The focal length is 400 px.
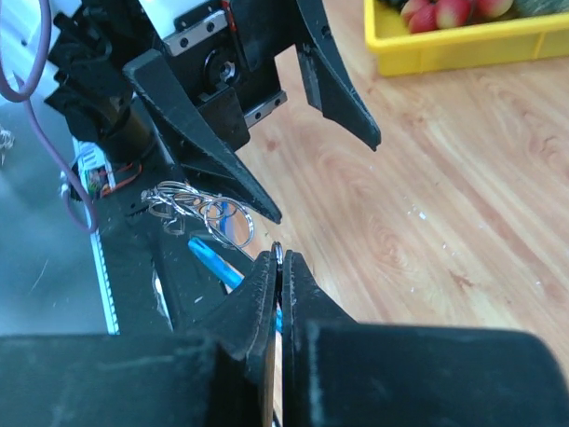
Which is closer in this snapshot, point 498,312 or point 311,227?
point 498,312

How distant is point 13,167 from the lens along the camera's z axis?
0.577 metres

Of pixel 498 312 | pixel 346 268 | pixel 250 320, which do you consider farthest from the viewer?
pixel 346 268

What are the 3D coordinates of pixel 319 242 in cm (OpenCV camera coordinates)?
(3.7, 3.0, 41.6)

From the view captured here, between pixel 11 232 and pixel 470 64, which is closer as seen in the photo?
pixel 470 64

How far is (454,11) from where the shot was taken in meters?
0.445

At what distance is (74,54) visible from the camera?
0.327 meters

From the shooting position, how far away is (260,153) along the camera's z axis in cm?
49.1

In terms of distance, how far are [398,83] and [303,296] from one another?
459 millimetres

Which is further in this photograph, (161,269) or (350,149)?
(350,149)

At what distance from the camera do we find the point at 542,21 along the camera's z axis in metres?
0.411

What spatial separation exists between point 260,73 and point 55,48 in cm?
18.3

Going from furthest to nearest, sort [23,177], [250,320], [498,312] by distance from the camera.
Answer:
1. [23,177]
2. [498,312]
3. [250,320]

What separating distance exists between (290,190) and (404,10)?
0.937 ft

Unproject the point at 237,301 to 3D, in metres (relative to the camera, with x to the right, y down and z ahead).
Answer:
(-0.011, 0.021, 0.096)

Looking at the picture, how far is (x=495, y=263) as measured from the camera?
1.205ft

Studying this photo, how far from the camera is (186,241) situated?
0.449m

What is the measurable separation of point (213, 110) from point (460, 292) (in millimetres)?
267

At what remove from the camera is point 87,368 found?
3.3 centimetres

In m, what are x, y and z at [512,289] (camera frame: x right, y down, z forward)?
(0.202, 0.067, 0.353)

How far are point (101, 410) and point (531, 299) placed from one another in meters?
0.394

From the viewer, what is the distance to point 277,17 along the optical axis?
26.1 centimetres

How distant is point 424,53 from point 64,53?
37.5 cm
